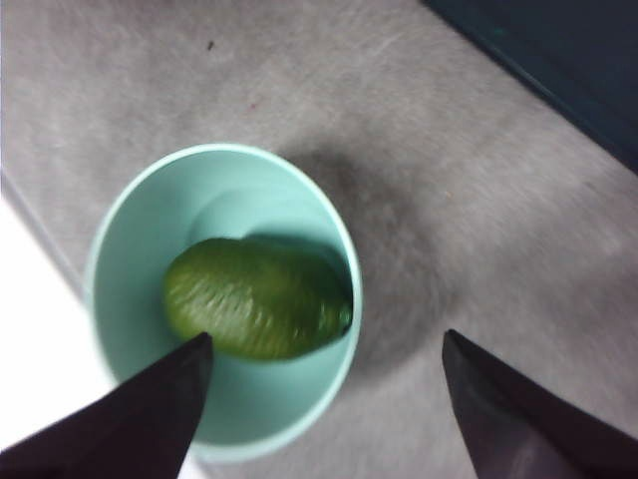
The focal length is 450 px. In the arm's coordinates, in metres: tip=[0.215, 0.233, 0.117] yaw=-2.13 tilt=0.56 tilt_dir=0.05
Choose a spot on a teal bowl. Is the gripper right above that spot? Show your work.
Teal bowl: at (204, 192)
Going straight down, the gripper lands at: (393, 318)
Offset right in the picture: about -0.079 m
Offset up in the picture: about 0.055 m
Picture right, in the arm's axes = (cos(yaw), sin(yaw)) = (cos(-2.13), sin(-2.13)) = (-0.531, -0.848)
Picture up, in the arm's axes = (-sin(yaw), cos(yaw)) = (0.848, -0.531)
Move = offset right * picture right + offset up * picture up = -0.079 * (-0.531, -0.848) + 0.055 * (0.848, -0.531) = (0.089, 0.038) m
New position = tip + move = (0.215, 0.233) + (0.089, 0.038) = (0.304, 0.271) m
Length of the move = sqrt(0.089^2 + 0.038^2) = 0.097 m
Lined up (within 0.02 m)? 0.097 >= 0.02, so no
